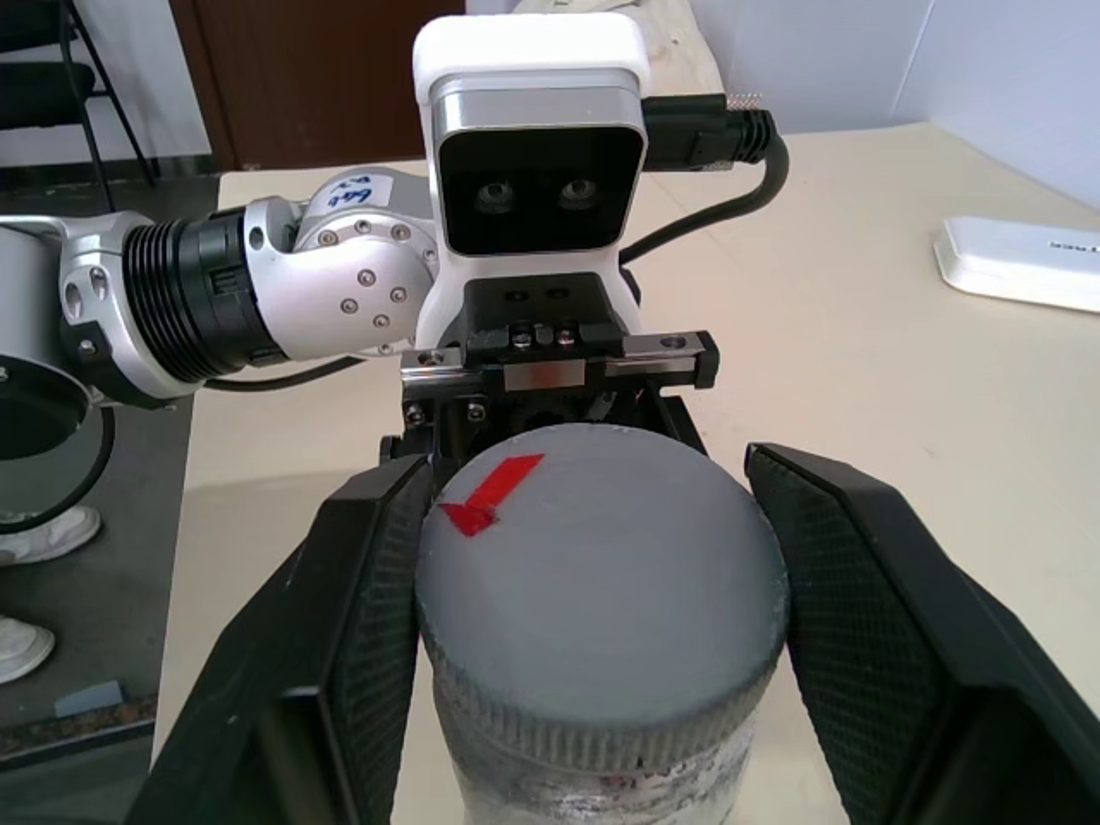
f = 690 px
the grey lid near (605,628)_width (inches) ... 1.8
camera-nearest of the white case near (987,270) and the grey lid near (605,628) ... grey lid
direct distance the grey lid near (605,628)–the white case near (987,270) (inches) ... 24.0
